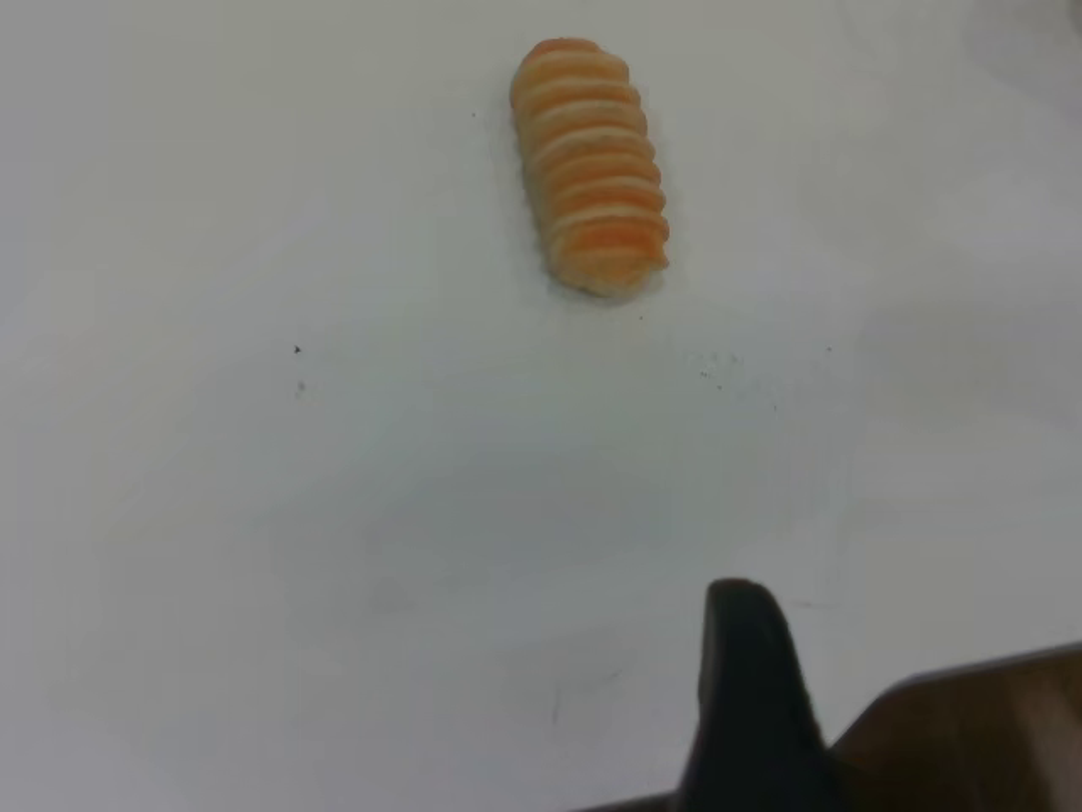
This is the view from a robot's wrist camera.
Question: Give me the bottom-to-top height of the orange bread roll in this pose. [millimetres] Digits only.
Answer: 42

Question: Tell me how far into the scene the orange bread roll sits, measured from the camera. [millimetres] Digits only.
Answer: 480

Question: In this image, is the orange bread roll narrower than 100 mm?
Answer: yes

